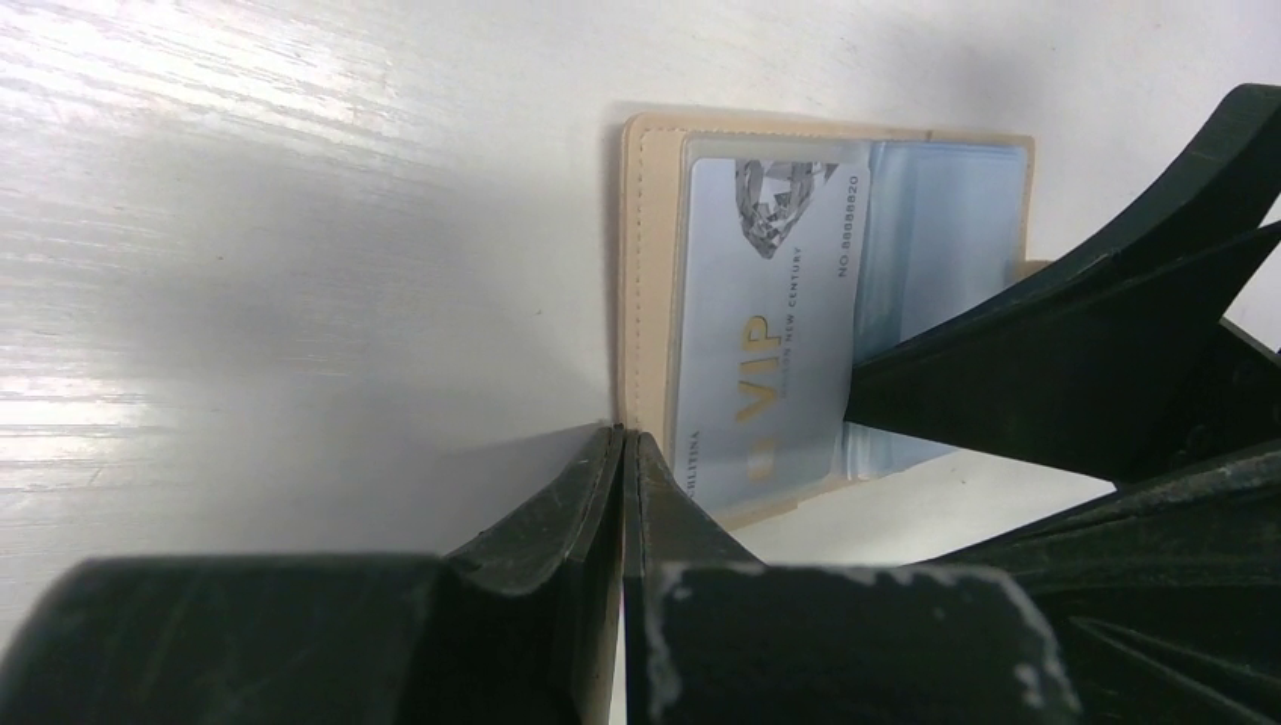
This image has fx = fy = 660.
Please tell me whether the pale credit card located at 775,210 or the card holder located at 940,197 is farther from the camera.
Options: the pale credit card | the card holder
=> the card holder
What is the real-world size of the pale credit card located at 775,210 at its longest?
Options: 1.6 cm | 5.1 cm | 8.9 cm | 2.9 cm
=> 8.9 cm
